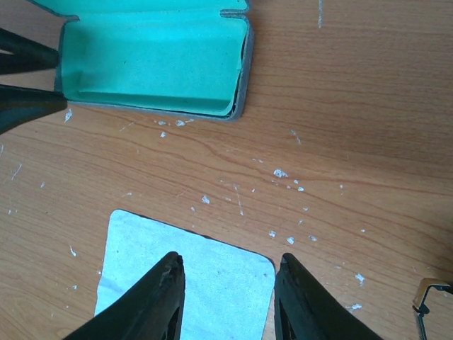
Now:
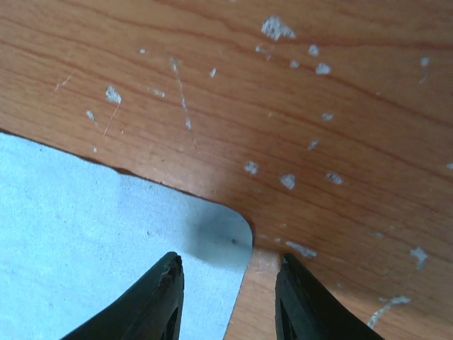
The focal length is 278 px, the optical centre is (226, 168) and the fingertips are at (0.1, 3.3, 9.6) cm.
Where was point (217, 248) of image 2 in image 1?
[256, 279]
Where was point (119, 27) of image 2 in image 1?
[211, 171]
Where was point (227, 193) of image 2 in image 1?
[261, 247]
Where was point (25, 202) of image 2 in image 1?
[148, 256]
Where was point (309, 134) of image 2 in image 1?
[298, 217]
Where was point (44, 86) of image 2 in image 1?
[171, 195]
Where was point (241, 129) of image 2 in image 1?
[266, 215]
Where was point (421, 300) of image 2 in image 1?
[366, 305]
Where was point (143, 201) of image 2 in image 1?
[216, 253]
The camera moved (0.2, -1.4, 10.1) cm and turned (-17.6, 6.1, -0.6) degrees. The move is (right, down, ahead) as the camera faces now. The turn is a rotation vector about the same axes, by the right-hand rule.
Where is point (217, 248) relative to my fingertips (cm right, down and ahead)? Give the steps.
In image 1: (256, 279)
Lens distortion: small
Without the rotation = (256, 279) rotated by (17.6, -6.1, 0.6) degrees = (224, 188)
Parallax in y = 188 - 248 = -60 px
Pixels from centre = 188 - 168 = 20 px
Depth = (focal length · move down - pixels from centre · move ahead) / parallax = (278 · (-1.4) - 20 · 10.1) / (-60) = (-389.2 - 202) / (-60) = -591.2 / (-60) = 9.9 cm
Right of the camera = (x - centre x) · depth / focal length = (217 - 226) · 9.9 / 278 = -0.3 cm
Down from the camera = (y - centre y) · depth / focal length = (248 - 168) · 9.9 / 278 = 2.8 cm
From the fingertips = (right, down, depth) - fingertips = (-0.3, 2.8, 9.9) - (0.1, 3.3, 9.6) = (-0.4, -0.5, 0.3) cm
Would the fingertips close on that exact spot? yes
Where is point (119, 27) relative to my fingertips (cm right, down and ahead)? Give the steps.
In image 1: (211, 171)
Lens distortion: small
Without the rotation = (211, 171) rotated by (17.6, -6.1, 0.6) degrees = (180, 82)
Parallax in x = 180 - 119 = 61 px
Pixels from centre = 180 - 226 = -46 px
Depth = (focal length · move right - pixels from centre · move ahead) / parallax = (278 · 0.2 - (-46) · 10.1) / 61 = (55.6 - (-464.6)) / 61 = 520.2 / 61 = 8.5 cm
Right of the camera = (x - centre x) · depth / focal length = (119 - 226) · 8.5 / 278 = -3.3 cm
Down from the camera = (y - centre y) · depth / focal length = (27 - 168) · 8.5 / 278 = -4.3 cm
From the fingertips = (right, down, depth) - fingertips = (-3.3, -4.3, 8.5) - (0.1, 3.3, 9.6) = (-3.4, -7.6, -1.1) cm
Would the fingertips close on that exact spot? no
